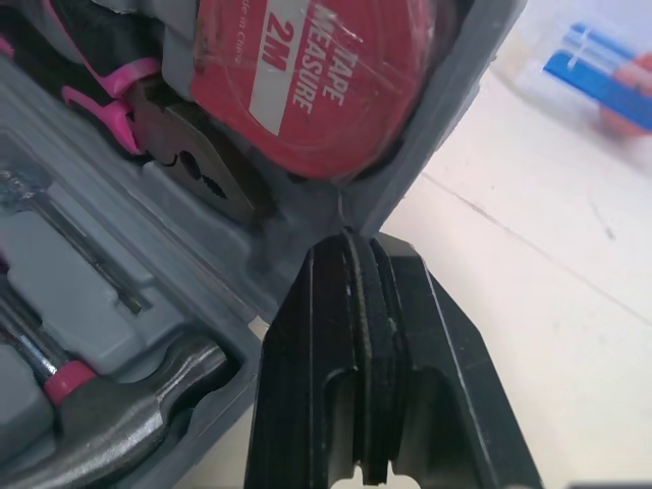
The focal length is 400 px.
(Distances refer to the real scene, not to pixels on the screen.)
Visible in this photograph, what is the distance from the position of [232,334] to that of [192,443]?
29 millimetres

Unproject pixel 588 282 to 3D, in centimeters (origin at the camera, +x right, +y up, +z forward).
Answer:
(18.1, -2.4, 27.2)

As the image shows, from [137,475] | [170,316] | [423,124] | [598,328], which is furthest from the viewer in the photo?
[598,328]

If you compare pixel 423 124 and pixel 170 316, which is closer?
pixel 423 124

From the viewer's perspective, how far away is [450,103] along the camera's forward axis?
6.2 cm

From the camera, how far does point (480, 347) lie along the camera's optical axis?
0.062 m

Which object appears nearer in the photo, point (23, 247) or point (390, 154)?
point (390, 154)

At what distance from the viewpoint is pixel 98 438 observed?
0.298 ft

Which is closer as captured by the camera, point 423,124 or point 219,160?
point 423,124

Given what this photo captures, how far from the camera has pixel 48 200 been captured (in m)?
0.131

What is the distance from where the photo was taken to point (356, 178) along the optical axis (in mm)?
80

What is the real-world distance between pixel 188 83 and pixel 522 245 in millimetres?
249

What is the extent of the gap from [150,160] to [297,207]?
0.057 meters

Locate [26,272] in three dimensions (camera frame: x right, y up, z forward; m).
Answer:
(-0.085, -0.007, 0.113)

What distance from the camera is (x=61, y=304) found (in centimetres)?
11.0

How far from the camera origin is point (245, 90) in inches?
3.27

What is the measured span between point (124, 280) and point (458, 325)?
0.098 meters

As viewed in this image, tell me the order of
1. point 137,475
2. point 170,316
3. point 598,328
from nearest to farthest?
point 137,475
point 170,316
point 598,328

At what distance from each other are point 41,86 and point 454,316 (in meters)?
0.152

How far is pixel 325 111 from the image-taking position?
0.075 meters

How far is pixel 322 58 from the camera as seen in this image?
68 mm

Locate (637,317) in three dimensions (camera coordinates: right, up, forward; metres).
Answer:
(0.206, -0.046, 0.261)

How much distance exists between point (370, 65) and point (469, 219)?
234 millimetres
